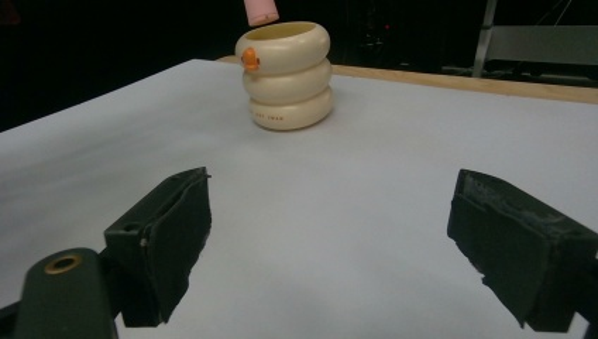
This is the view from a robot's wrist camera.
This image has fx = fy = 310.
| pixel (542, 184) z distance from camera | 0.23 metres |
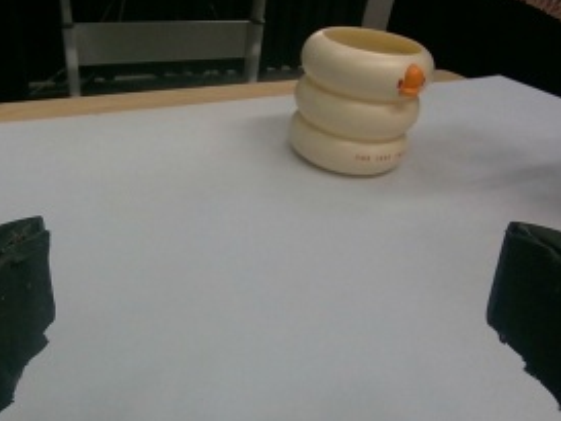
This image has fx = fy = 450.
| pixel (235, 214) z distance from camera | 0.31 metres |
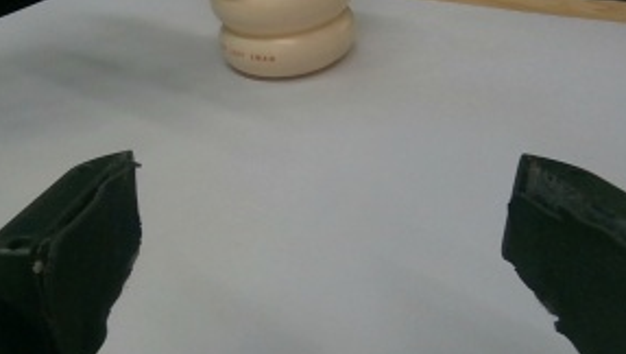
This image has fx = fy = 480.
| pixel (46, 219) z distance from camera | 0.06 metres |
